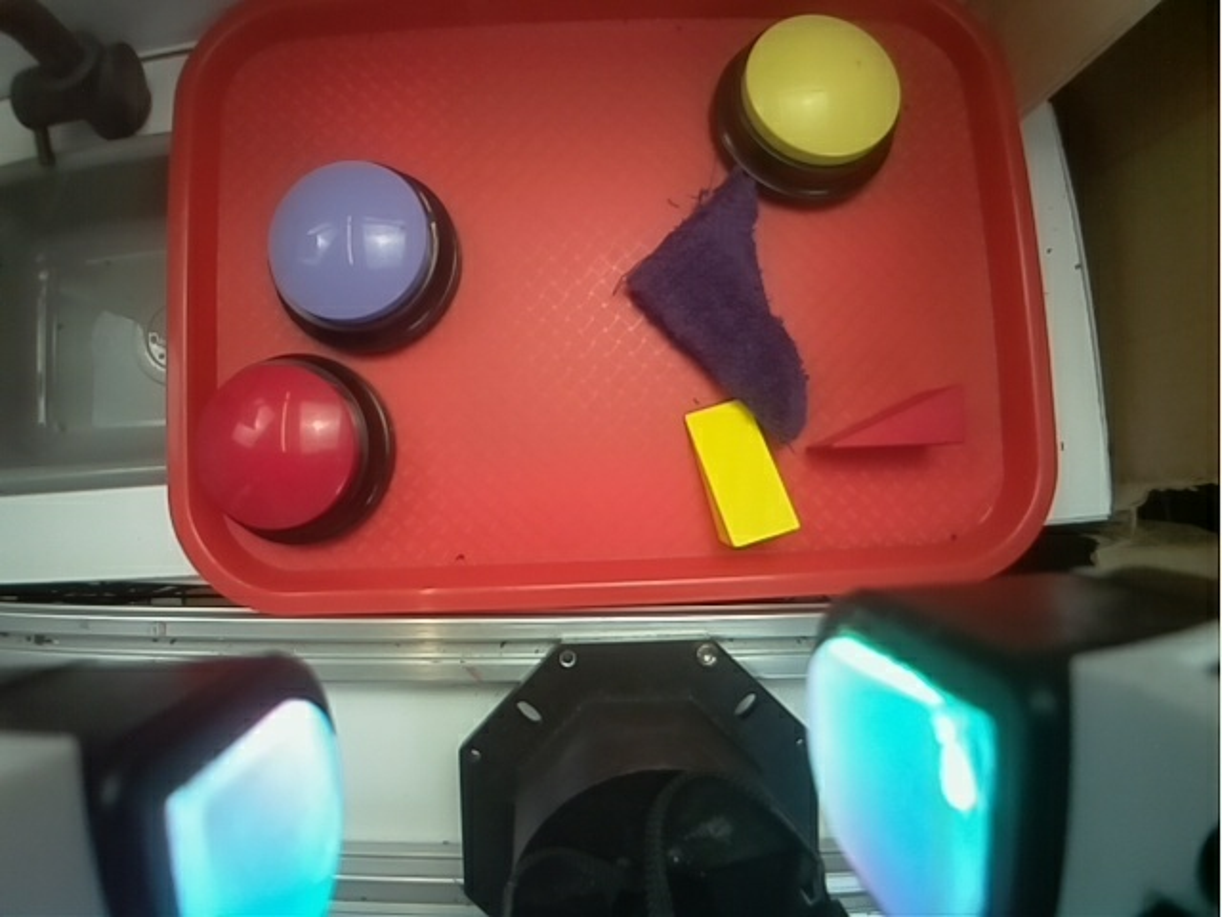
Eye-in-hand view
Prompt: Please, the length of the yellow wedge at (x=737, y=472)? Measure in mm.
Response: About 64 millimetres.

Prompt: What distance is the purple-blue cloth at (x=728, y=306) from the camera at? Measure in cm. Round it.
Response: About 28 centimetres.

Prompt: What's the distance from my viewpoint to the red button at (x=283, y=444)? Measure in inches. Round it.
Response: About 10 inches.

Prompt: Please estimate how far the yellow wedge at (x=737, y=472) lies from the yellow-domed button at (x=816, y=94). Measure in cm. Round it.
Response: About 17 centimetres.

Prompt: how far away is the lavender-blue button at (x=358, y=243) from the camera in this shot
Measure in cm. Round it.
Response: About 26 centimetres.

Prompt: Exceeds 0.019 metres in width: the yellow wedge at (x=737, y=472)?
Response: Yes.

